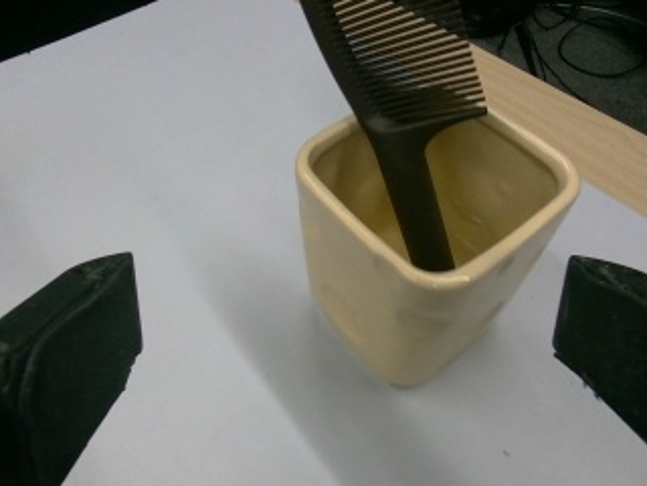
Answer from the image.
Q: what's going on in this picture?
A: a dark comb is standing in a cream ceramic cup on a white surface, with two dark gripper fingers at the sides.
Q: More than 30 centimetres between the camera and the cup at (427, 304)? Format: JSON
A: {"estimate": false}
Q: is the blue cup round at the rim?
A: no, the cup is cream or pale yellow, and its rim is square with rounded corners.
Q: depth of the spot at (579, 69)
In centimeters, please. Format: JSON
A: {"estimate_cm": 138.2}
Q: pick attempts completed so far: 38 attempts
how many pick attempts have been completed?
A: 38 attempts
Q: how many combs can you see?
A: just one
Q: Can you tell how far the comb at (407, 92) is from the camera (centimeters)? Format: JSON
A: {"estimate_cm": 15.8}
